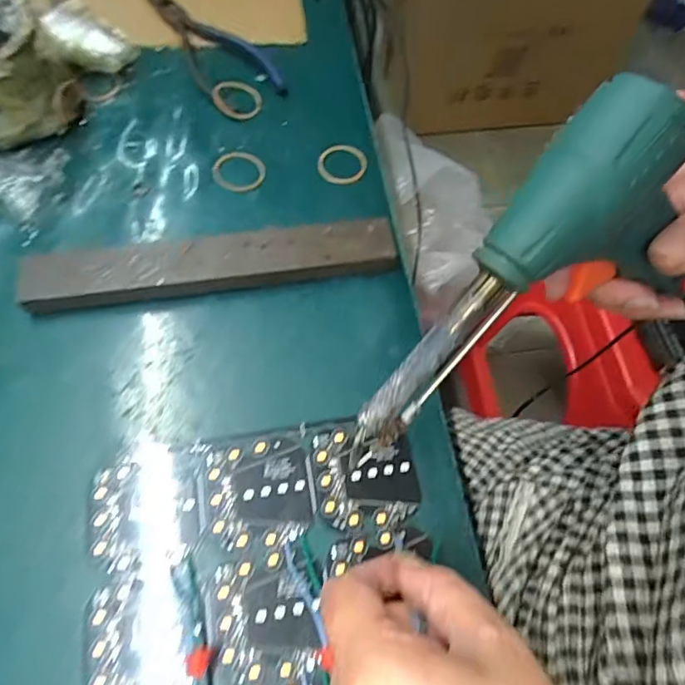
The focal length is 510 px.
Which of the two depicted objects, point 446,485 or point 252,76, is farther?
point 252,76

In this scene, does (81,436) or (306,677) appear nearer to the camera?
(306,677)

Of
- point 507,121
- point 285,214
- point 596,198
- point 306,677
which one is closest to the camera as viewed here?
point 596,198

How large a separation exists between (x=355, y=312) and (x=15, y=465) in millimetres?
191

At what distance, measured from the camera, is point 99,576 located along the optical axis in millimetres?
233

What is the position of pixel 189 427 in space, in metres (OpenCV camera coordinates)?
(-0.079, 0.044, 0.264)

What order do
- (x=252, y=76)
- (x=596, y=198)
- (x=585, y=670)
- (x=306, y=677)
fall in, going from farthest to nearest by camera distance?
(x=252, y=76)
(x=585, y=670)
(x=306, y=677)
(x=596, y=198)

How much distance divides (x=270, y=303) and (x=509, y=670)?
20.5 cm

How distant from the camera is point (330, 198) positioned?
13.22 inches

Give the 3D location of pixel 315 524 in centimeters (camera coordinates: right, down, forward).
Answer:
(-1.3, 8.8, 24.8)

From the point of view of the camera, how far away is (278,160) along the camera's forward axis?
34.6 cm

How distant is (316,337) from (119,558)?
0.145 meters

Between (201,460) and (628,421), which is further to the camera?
(628,421)

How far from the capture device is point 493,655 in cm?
16.7

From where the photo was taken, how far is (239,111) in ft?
1.162

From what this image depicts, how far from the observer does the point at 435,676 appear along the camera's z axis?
6.11 inches

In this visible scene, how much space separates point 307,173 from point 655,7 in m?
1.881

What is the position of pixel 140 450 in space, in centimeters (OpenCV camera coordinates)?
(-10.2, 5.5, 25.8)

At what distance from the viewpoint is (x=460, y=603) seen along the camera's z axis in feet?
0.620

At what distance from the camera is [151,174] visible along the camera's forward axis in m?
0.329

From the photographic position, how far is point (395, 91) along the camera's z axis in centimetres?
144.3

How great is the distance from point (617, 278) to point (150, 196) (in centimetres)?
27.2

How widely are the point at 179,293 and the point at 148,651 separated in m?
0.173
